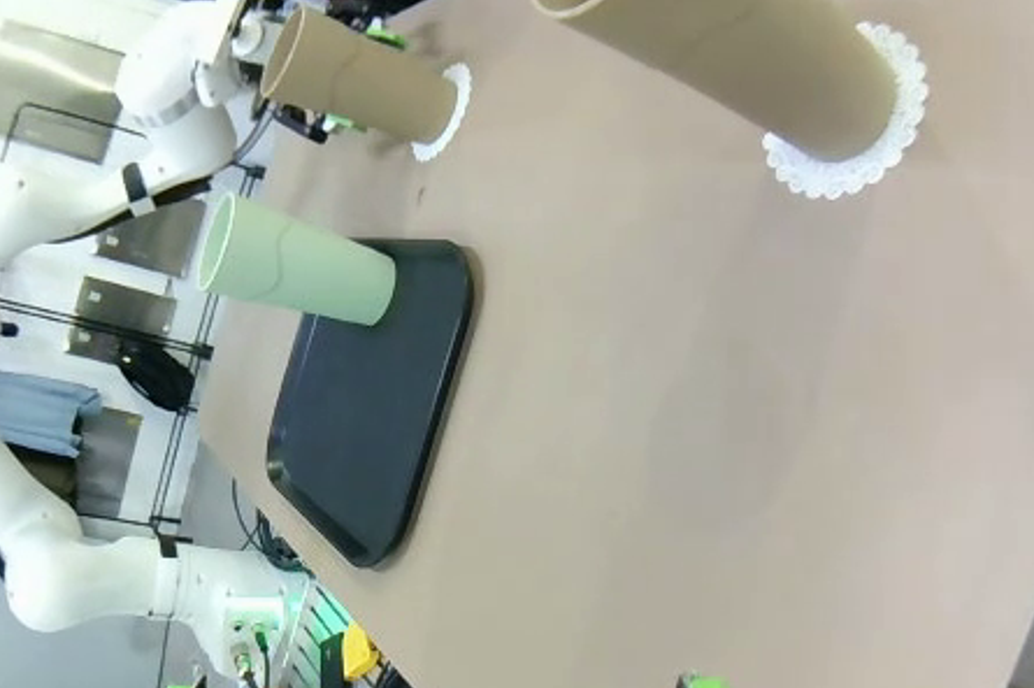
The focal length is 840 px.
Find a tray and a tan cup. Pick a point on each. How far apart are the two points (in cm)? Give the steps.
Tray: at (368, 410), depth ≈ 71.6 cm
Tan cup: at (712, 15), depth ≈ 26.0 cm
Difference in the image plane ≈ 19.0 cm
Depth difference = 71.6 - 26.0 = 45.6 cm
Distance = √(difference in the image plane² + depth difference²) = √(19.0² + 45.6²) = 49.4 cm
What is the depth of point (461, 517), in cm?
56.7
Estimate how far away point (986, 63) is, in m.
0.274
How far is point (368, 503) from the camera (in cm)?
68.4
